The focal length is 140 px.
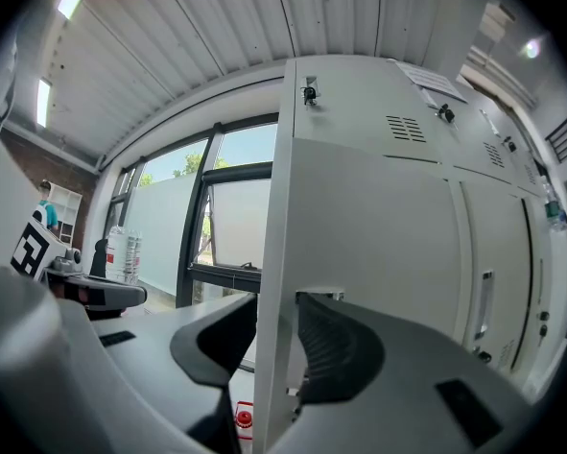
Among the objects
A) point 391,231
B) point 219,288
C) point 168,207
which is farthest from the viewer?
point 168,207

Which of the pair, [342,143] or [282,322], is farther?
[342,143]

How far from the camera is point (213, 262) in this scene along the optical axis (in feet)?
3.905

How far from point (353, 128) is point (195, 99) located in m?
1.757

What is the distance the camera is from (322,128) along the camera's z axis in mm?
217

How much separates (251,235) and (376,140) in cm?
104.3

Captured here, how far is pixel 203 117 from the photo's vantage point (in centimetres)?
120.9

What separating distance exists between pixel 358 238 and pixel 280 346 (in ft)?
0.562

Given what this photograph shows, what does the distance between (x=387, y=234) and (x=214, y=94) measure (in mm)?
1750

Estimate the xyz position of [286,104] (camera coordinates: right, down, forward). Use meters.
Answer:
(0.008, -0.257, 0.249)

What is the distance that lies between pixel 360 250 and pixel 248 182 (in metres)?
1.165

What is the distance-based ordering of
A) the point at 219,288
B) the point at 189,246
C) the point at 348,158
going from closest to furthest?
1. the point at 348,158
2. the point at 189,246
3. the point at 219,288

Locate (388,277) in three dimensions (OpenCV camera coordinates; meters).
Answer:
(0.127, 0.062, 0.151)

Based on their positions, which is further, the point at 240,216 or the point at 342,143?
the point at 240,216

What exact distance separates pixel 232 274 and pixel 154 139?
2135mm

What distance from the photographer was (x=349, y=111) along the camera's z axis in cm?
21.4

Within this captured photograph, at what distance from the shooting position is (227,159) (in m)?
1.303

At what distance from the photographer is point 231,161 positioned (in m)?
1.282

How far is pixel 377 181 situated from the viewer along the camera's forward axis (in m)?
0.179

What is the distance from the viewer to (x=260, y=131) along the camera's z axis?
1.276 meters

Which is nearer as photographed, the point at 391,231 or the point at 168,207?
the point at 391,231

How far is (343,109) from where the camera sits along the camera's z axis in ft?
0.712

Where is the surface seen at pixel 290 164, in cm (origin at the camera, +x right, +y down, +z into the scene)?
(1.1, -9.6, 21.2)
